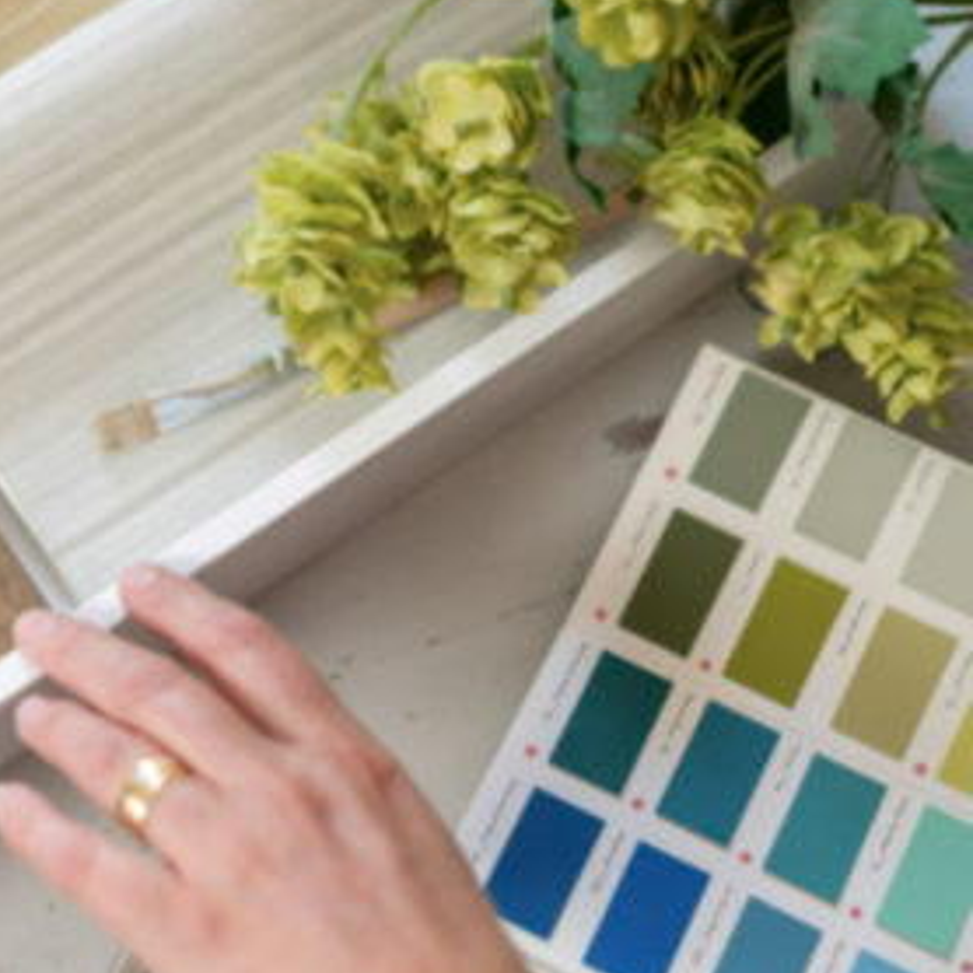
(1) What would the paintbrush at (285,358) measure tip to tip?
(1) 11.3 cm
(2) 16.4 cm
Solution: 2
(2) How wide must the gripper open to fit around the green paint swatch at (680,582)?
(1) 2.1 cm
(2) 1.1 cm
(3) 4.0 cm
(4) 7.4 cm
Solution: 1
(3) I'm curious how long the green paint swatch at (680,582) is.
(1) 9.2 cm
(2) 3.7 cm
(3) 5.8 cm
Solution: 2
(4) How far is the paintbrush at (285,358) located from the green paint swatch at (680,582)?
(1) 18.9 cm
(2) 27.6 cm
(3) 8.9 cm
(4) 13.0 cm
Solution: 4
